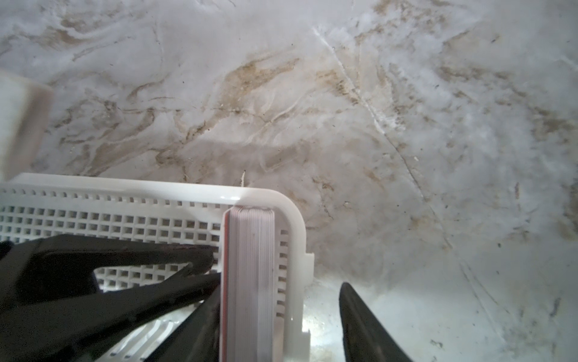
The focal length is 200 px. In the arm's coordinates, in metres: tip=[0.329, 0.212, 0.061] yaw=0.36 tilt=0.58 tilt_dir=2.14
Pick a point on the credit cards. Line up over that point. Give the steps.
Credit cards: pixel (250, 275)
Going straight down, the gripper lands at: (282, 295)
Error right in the picture ≈ -0.010 m
Error up in the picture ≈ 0.013 m
Picture right, in the arm's axes = (cos(yaw), sin(yaw)) = (cos(0.36), sin(0.36)) = (0.936, 0.352)
Picture up, in the arm's axes = (-sin(yaw), cos(yaw)) = (-0.352, 0.936)
Move = error right · picture right + error up · picture up = -0.010 · (0.936, 0.352) + 0.013 · (-0.352, 0.936) = (-0.014, 0.009) m
Goal = tip + move = (0.329, 0.212) + (-0.014, 0.009) = (0.315, 0.221) m
Length of the move = √((-0.014)² + 0.009²) = 0.017 m
Lined up before the move (within 0.02 m)? 0.017 < 0.02, so yes
